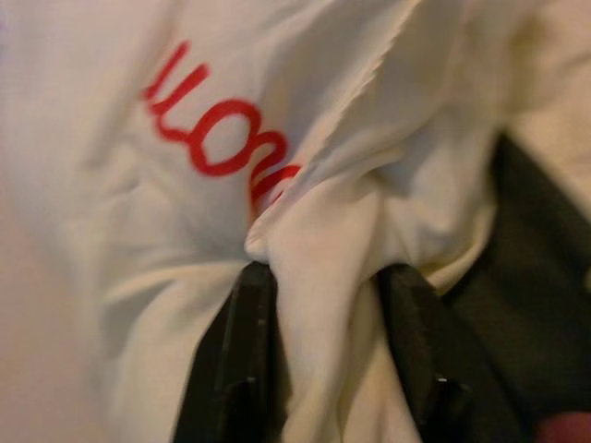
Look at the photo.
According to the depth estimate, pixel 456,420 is 6.6 centimetres from the camera.
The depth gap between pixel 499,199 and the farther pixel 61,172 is 2.2 centimetres.
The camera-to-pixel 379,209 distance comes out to 9.3 centimetres.
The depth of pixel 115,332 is 11.8 centimetres.
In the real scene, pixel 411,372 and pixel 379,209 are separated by 3.7 centimetres, point to point.
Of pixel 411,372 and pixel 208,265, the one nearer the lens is pixel 411,372.
